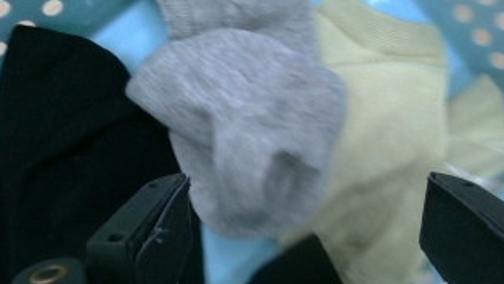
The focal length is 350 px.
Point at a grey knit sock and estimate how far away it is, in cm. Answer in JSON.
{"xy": [236, 84], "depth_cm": 14.5}
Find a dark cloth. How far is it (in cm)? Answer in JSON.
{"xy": [76, 148], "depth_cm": 15.1}
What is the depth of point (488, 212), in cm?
7.6
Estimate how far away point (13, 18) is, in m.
0.144
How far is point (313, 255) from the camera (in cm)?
16.8
